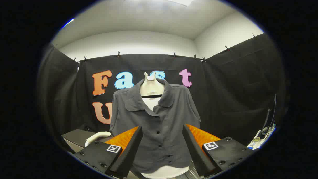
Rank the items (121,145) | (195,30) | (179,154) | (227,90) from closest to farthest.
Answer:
1. (121,145)
2. (179,154)
3. (227,90)
4. (195,30)

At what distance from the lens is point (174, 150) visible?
0.340 meters

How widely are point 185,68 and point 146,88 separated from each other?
40.59 inches

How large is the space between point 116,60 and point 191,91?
3.978 ft

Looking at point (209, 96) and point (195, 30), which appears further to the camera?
point (195, 30)

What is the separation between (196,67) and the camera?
1.338 m

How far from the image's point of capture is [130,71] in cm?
108.6

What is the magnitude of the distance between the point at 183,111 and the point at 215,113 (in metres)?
0.924

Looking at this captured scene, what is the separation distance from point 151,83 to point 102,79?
0.914 metres

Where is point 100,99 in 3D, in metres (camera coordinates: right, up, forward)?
(-0.775, -0.144, 0.933)

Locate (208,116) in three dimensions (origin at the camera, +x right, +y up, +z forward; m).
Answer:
(0.770, -0.467, 1.109)

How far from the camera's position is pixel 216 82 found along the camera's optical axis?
107.6 cm

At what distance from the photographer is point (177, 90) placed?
0.449 meters

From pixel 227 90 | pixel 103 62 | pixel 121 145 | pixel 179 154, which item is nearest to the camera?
pixel 121 145

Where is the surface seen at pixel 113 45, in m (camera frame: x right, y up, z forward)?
(-0.907, 1.005, 1.306)

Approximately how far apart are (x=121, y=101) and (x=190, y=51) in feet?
6.717

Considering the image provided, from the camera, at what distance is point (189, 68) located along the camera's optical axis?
1291 mm

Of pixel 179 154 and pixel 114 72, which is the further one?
pixel 114 72

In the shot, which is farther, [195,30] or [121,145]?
[195,30]

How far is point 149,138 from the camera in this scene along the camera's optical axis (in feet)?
1.134

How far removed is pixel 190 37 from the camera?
6.362 ft

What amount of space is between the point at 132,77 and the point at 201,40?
209.0 cm

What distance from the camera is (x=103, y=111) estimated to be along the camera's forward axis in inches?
36.12
